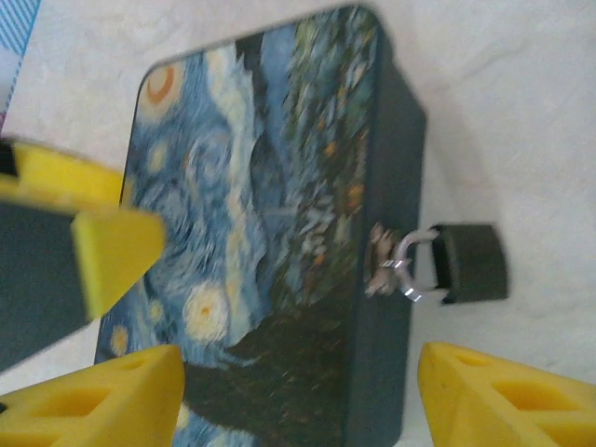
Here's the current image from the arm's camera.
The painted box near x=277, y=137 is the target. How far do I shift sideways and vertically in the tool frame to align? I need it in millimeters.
left 7 millimeters; up 43 millimeters
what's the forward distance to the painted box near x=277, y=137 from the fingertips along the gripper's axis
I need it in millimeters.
63 millimeters
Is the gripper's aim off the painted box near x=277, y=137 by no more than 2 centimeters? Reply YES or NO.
NO
